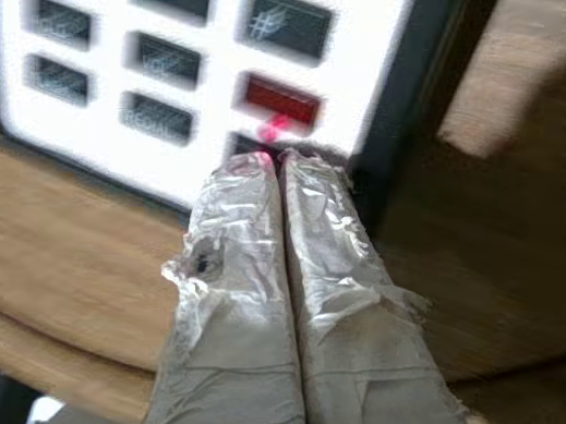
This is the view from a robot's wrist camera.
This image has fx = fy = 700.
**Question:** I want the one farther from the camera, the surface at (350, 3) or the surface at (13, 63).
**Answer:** the surface at (13, 63)

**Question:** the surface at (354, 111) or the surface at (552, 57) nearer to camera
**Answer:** the surface at (354, 111)

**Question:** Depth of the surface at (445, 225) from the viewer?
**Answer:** 6.2 inches

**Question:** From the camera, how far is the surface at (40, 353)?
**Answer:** 8.6 inches

